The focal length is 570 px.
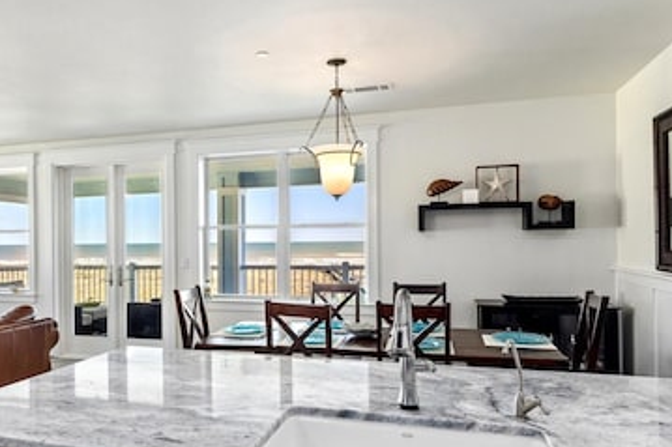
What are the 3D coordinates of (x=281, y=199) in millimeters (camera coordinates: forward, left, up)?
(5682, 564, 238)

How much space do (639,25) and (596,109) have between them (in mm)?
1693

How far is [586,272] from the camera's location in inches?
199

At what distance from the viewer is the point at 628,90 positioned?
474cm

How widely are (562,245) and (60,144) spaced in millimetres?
5111

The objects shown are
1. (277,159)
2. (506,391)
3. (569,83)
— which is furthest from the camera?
(277,159)

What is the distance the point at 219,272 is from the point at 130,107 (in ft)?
6.32

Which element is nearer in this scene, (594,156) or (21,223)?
(594,156)

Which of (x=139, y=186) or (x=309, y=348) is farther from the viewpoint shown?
(x=139, y=186)

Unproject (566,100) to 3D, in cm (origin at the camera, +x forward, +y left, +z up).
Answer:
(509, -185, 101)

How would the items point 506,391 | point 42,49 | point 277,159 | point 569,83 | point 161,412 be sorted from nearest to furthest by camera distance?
1. point 161,412
2. point 506,391
3. point 42,49
4. point 569,83
5. point 277,159

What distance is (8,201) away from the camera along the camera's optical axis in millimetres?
6281

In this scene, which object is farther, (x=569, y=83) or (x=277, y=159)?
(x=277, y=159)

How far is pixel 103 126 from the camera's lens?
540 centimetres

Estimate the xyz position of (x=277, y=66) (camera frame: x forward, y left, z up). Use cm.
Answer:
(377, 40, 103)

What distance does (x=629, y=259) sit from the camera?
4692 millimetres

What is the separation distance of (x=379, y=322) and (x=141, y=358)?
53.5 inches

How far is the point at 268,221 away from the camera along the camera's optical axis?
5.72 meters

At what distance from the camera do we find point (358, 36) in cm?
332

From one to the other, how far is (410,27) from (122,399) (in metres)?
2.50

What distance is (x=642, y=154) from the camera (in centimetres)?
440

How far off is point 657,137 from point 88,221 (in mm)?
5279

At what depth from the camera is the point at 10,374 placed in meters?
3.81
